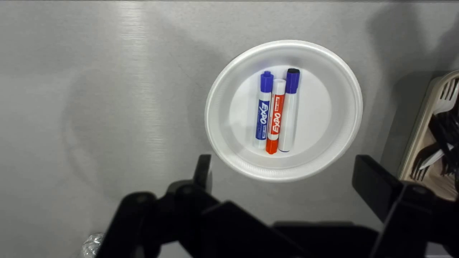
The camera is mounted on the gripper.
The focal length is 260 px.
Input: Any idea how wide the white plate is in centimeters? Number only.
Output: 22.3
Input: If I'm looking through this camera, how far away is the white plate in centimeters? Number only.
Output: 40.2
